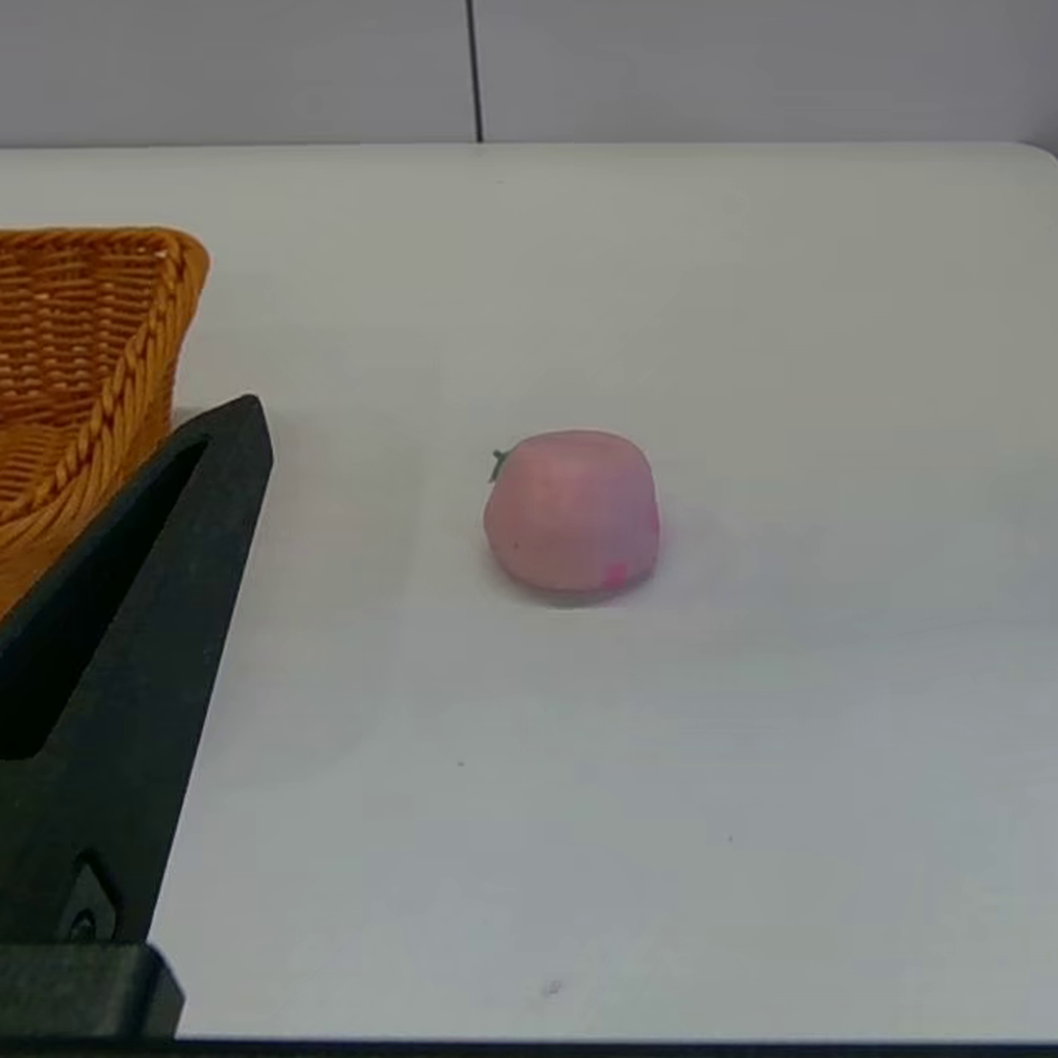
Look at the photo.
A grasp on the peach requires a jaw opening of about 2.5 inches.
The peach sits 15.0 inches from the camera.
